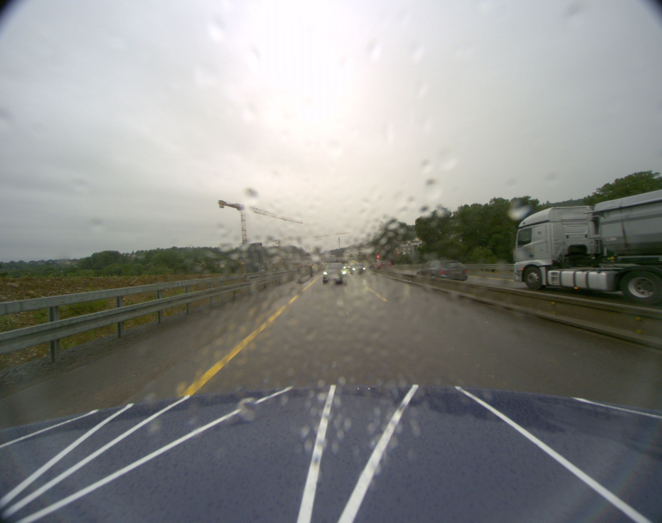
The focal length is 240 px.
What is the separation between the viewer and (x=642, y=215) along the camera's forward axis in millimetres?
7006

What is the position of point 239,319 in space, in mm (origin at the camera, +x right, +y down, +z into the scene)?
(-2859, 1804, 7581)

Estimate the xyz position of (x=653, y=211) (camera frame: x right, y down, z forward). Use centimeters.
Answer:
(911, -139, 676)

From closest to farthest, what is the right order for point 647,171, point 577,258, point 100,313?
point 577,258, point 100,313, point 647,171

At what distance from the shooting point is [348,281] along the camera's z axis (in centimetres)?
2033

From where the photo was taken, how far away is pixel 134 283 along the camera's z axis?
15.0 meters

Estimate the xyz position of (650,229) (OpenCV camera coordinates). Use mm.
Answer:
(9134, -917, 6855)

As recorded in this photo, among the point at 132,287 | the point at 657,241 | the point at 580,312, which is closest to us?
the point at 580,312

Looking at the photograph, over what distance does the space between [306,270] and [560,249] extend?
28.4 m

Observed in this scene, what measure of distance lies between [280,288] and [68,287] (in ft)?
34.2

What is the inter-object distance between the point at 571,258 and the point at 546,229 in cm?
168

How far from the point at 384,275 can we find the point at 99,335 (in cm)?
2069

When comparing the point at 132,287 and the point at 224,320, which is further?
the point at 132,287

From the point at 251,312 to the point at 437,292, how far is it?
329 inches

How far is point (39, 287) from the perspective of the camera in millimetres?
10707

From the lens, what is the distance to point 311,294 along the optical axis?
1254cm

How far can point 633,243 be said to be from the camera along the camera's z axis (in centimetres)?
725

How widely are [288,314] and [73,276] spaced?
13184 millimetres

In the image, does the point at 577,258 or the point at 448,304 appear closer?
the point at 448,304

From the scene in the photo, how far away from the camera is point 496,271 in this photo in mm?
27668

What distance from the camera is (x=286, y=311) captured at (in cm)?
862

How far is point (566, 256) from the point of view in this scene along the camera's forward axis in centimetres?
939

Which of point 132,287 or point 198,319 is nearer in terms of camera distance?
point 198,319
